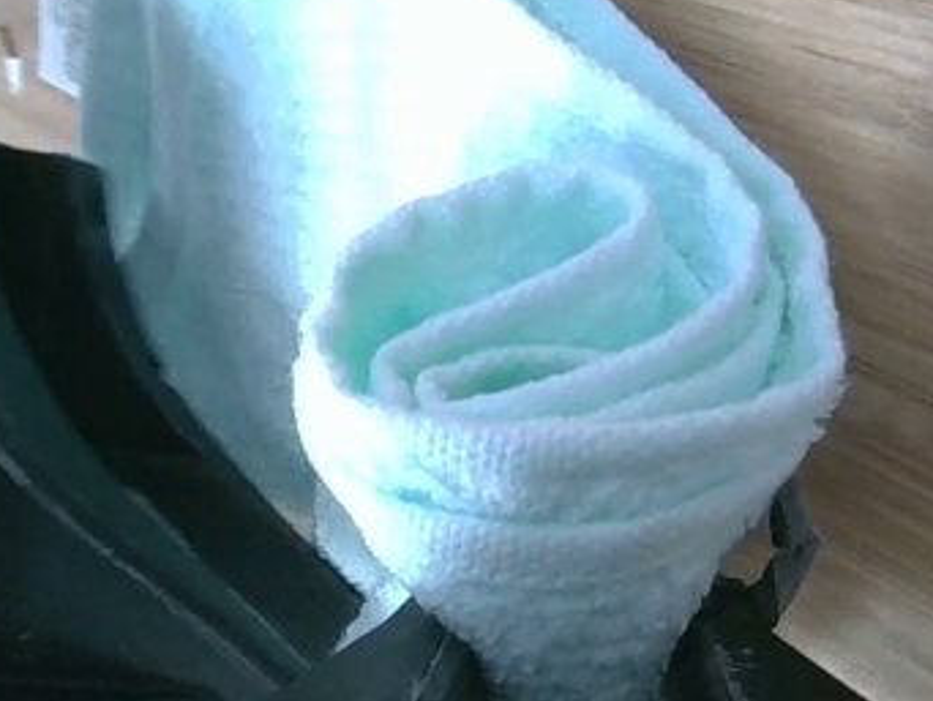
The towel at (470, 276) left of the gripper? Yep.
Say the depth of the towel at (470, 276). 119 millimetres from the camera.
